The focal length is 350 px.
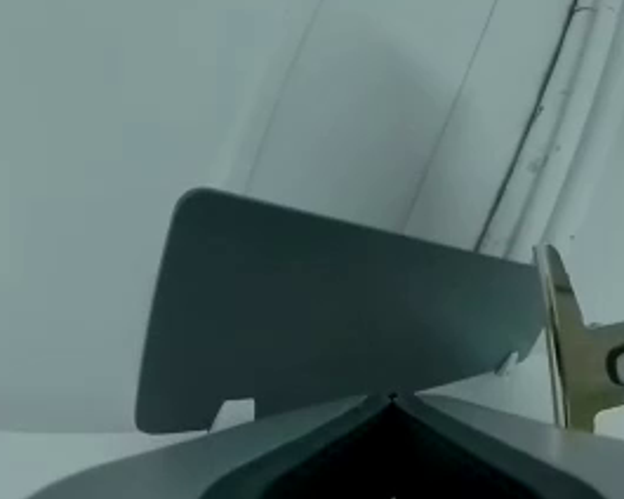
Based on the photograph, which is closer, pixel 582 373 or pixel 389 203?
pixel 582 373

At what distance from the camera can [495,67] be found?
522mm

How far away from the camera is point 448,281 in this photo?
1.521ft

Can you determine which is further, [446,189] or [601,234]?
[601,234]

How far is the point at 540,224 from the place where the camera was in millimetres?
593

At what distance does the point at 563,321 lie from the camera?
0.189m

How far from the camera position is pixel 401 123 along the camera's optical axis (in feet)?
1.610

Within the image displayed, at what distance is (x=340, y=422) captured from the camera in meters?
0.089

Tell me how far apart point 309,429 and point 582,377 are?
20.0 centimetres

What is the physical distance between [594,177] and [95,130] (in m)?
0.905

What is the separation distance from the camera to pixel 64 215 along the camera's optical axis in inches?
13.61

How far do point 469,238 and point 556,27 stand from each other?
0.494 m

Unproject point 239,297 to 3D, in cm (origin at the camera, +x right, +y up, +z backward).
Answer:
(-6.5, -4.3, -31.9)

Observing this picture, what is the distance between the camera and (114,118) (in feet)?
1.096

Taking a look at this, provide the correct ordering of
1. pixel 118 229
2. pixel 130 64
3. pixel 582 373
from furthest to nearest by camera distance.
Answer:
pixel 118 229
pixel 130 64
pixel 582 373

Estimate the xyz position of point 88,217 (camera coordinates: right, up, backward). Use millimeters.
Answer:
(-236, 31, -357)

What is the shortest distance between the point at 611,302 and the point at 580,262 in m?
0.131

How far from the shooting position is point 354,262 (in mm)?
368

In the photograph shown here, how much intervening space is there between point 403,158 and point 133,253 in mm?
388

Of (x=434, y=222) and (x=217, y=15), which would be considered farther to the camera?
(x=434, y=222)

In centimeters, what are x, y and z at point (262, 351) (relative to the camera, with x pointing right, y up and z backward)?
(-5.1, -10.2, -35.5)

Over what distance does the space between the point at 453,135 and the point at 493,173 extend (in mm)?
148

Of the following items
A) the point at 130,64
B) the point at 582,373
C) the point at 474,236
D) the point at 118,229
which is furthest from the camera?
the point at 474,236
